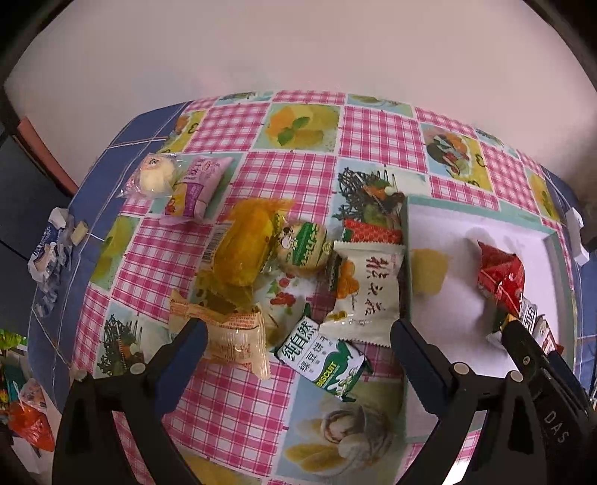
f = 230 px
Q: Should the photographer's focus distance for the pink packet at pixel (198, 190) be set farther or nearer compared with that for the orange-printed packet at pixel (231, 336)? Format: JSON
A: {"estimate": "farther"}
Q: Which side of the pink packet at pixel (198, 190) would I tap, left or right as seen in the image, to move it closer to the green biscuit packet at pixel (325, 354)? Format: JSON
A: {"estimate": "left"}
Q: If a tool sweeps the green biscuit packet at pixel (325, 354) leftward in the camera image, does the green biscuit packet at pixel (325, 354) get closer to the pink packet at pixel (198, 190)? Format: JSON
A: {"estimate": "yes"}
Q: A hand sweeping in sideways from the left side of the frame would come level with which one first, the white packet at pixel (364, 295) or the orange-printed packet at pixel (231, 336)? Format: JSON
A: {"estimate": "the orange-printed packet"}
